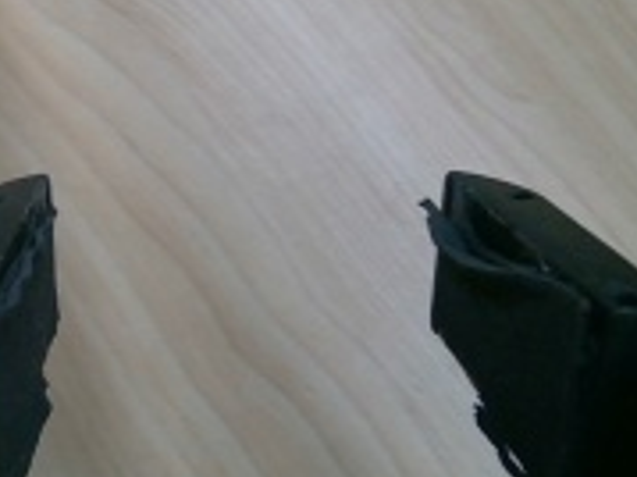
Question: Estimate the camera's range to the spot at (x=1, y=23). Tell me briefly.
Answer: It's roughly 9 inches from the lens.

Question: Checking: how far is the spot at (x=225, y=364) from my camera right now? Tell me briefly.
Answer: I'd say 9 inches.

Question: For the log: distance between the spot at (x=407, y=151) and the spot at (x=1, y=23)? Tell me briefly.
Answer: My estimate is 6 inches.

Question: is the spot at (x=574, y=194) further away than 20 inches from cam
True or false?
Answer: false

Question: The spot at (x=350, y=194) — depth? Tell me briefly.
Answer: Around 10 inches.

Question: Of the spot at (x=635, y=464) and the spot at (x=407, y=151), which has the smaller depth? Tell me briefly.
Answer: The spot at (x=635, y=464) is closest.

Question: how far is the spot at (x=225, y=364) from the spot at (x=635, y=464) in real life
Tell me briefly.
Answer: That's roughly 6 inches.

